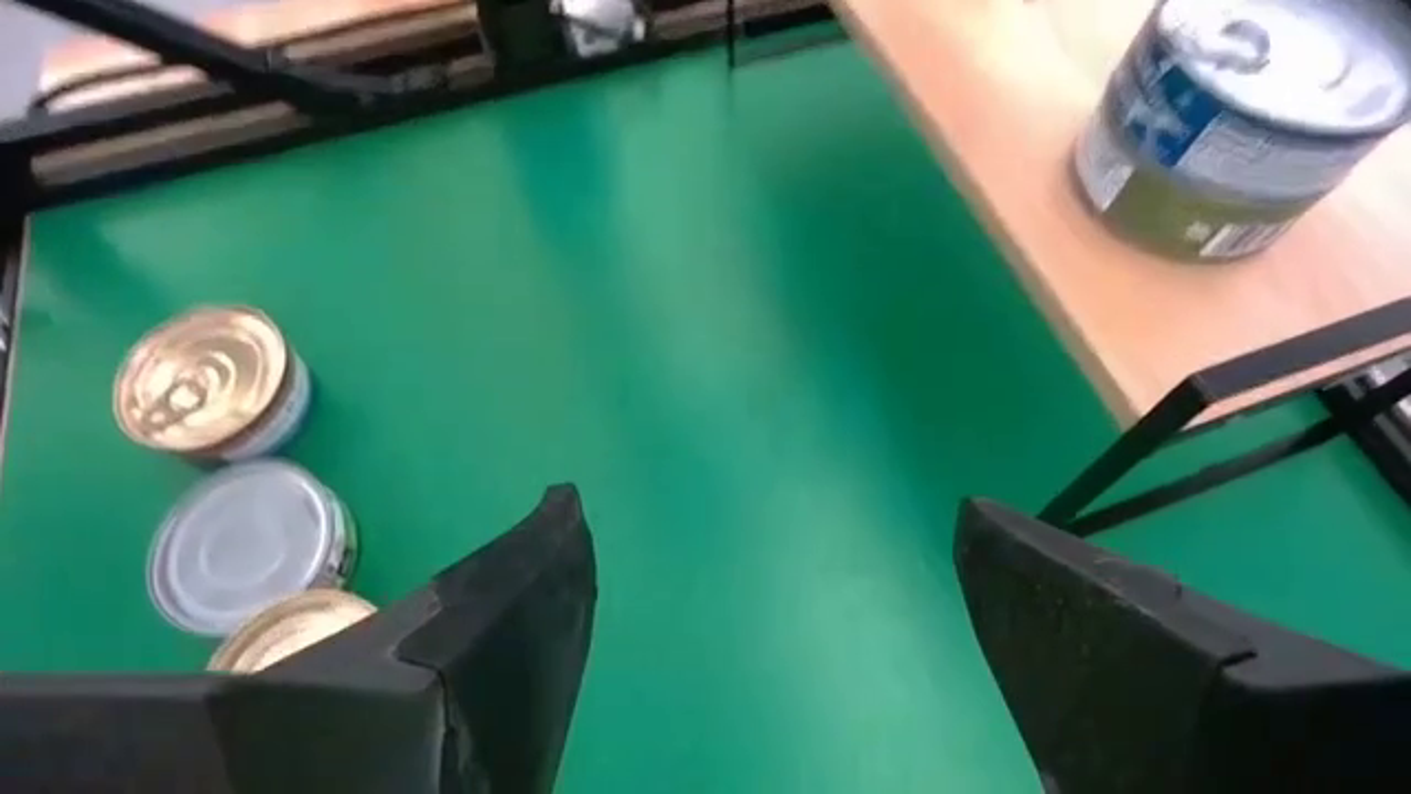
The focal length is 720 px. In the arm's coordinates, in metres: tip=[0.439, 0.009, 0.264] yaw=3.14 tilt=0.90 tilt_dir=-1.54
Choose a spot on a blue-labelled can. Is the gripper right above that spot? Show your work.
Blue-labelled can: pixel (1224, 115)
Going straight down, the gripper lands at: (761, 726)
Error right in the picture ≈ 0.145 m
Error up in the picture ≈ 0.148 m
Picture right, in the arm's axes = (cos(yaw), sin(yaw)) = (cos(3.14), sin(3.14)) = (-1.000, 0.002)
Picture up, in the arm's axes = (-sin(yaw), cos(yaw)) = (-0.002, -1.000)
Move = error right × picture right + error up × picture up = 0.145 × (-1.000, 0.002) + 0.148 × (-0.002, -1.000) = (-0.145, -0.148) m
New position = tip + move = (0.439, 0.009) + (-0.145, -0.148) = (0.294, -0.139) m
Distance to move = √((-0.145)² + (-0.148)²) = 0.207 m
Lined up (within 0.02 m)? 0.207 ≥ 0.02, so no
